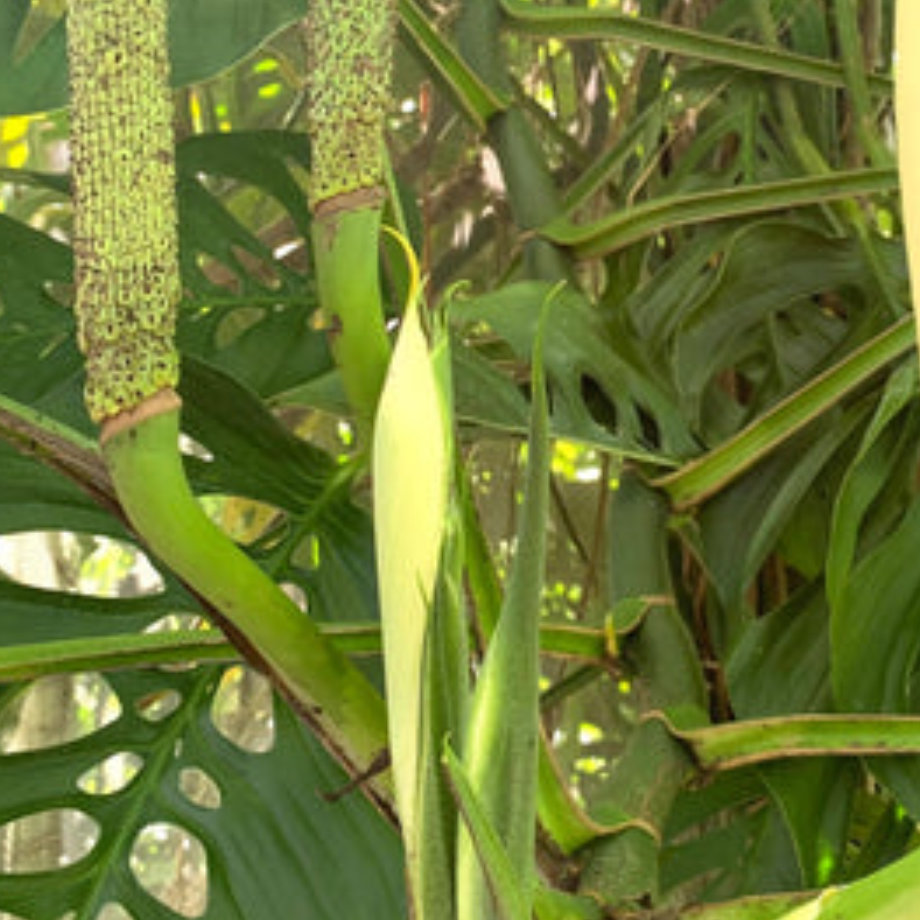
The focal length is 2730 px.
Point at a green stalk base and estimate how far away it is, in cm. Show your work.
Position in the image: (243, 596)
Edge pixels: (110, 421), (393, 813)
Span in the image = √((393 - 110)² + (813 - 421)²) = 483 px
Real span ≈ 14.1 cm
Depth = focal length × real span / span in the image = 2730 × 14.1 / 483 = 79.7 cm
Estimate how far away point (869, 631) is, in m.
1.082
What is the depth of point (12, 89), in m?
1.141
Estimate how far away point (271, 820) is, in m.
1.062
